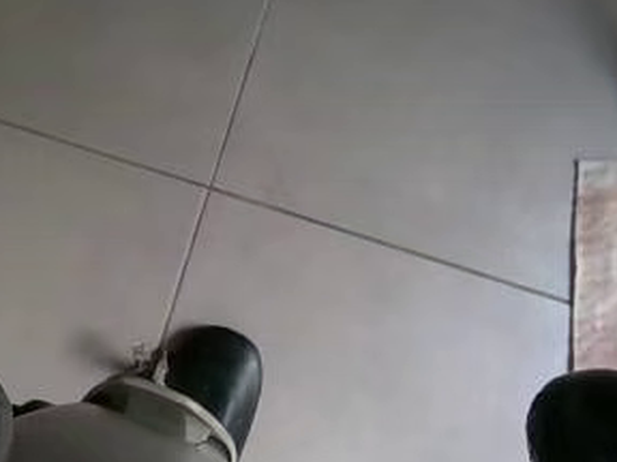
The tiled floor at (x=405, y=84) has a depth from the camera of 0.68 meters.
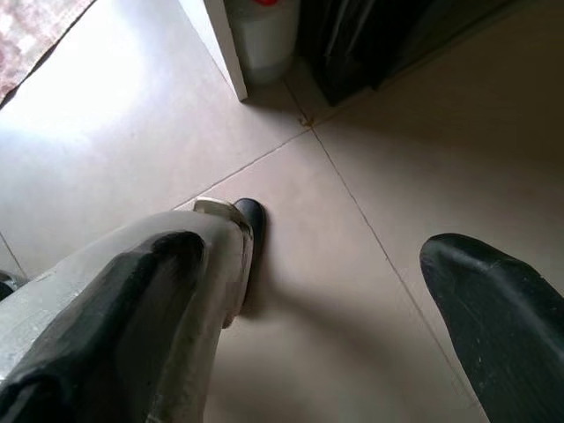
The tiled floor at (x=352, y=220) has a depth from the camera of 0.64 meters.
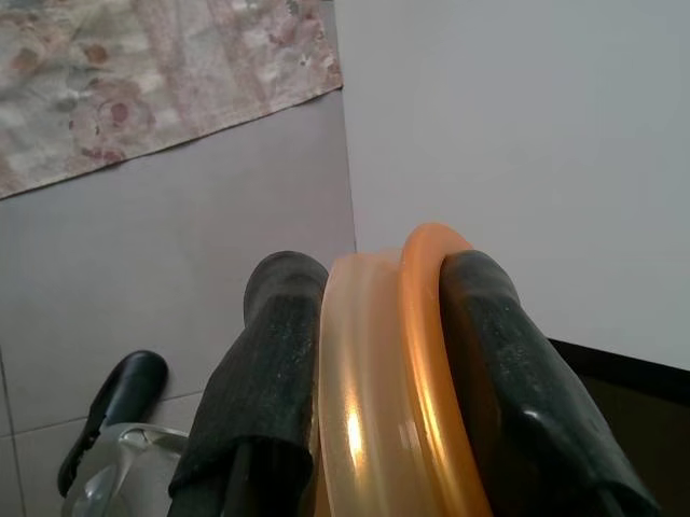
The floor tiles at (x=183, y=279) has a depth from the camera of 0.62 meters.
